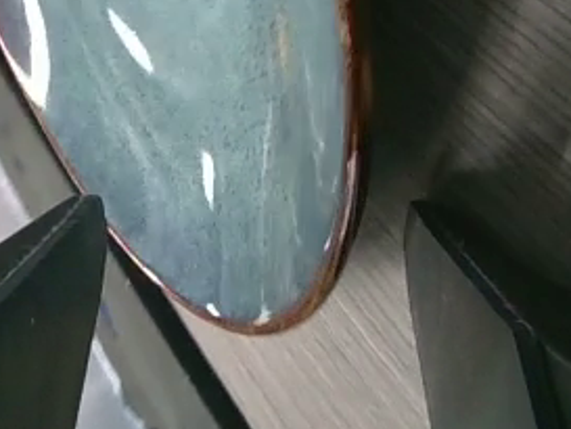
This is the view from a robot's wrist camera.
please estimate depth for the spot at (x=410, y=421)
I need it in cm. No need to be exact. Reply in plain English.
Answer: Somewhere near 20 cm.
Along the viewing direction, how far away is the spot at (x=147, y=84), in cm? No need to be exact. Reply in plain English.
Answer: I'd say 21 cm.
Need depth of the spot at (x=239, y=164) from the camera. I need it in cm. No need to be exact. Reply in plain English.
Answer: 18 cm from the camera.
how far is it the spot at (x=254, y=120) to the spot at (x=147, y=84)
I need it in cm. No need to be exact. Reply in plain English.
Answer: My estimate is 5 cm.
I'd like the distance from the camera to the spot at (x=254, y=120). I need it in cm. No need to be exact. Reply in plain English.
Answer: That's 17 cm.
